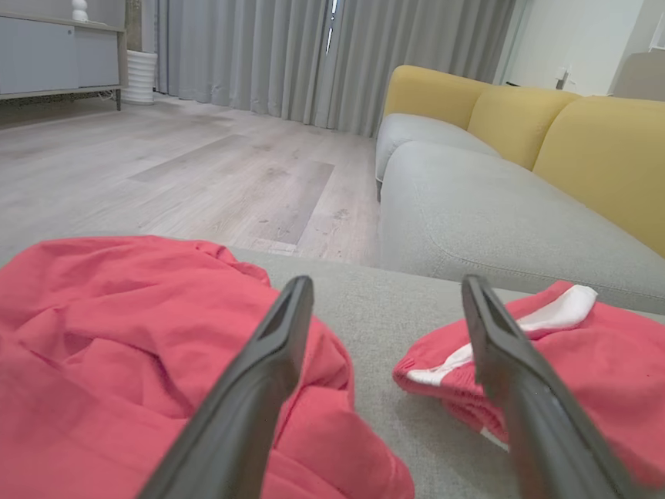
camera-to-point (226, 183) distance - 1.70m
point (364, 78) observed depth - 3.36m
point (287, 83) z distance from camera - 3.45m
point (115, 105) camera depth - 2.78m
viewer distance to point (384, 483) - 0.15m
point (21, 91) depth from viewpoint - 1.86m
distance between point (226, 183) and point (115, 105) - 1.65m
